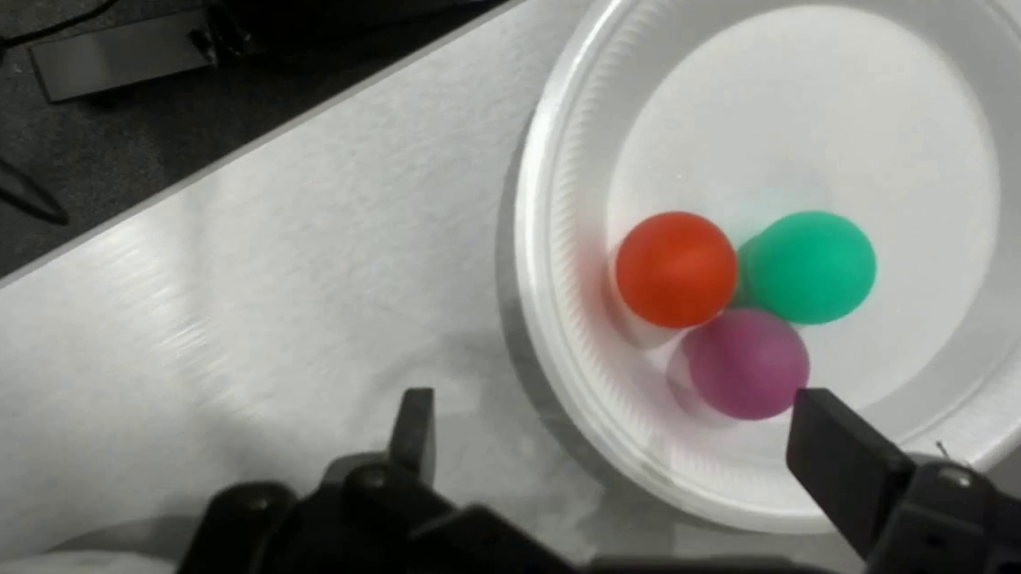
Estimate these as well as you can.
Between the white plate and the red ball at 676,271, the one that comes first in depth is the red ball.
The real width of the red ball at 676,271 is roughly 3.7 centimetres.
The scene depth at the green ball at 813,268 is 21.2 centimetres.
